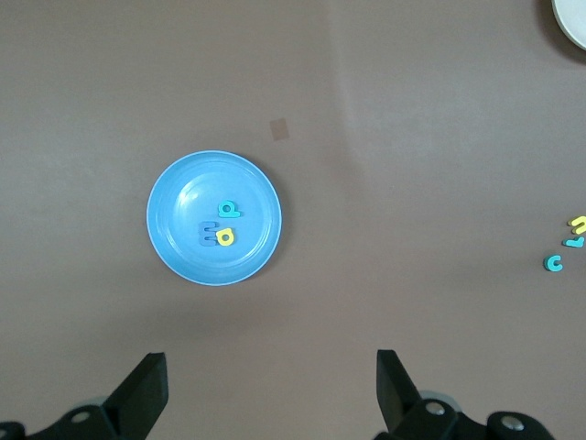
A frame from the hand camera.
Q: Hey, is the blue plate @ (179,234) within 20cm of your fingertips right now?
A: no
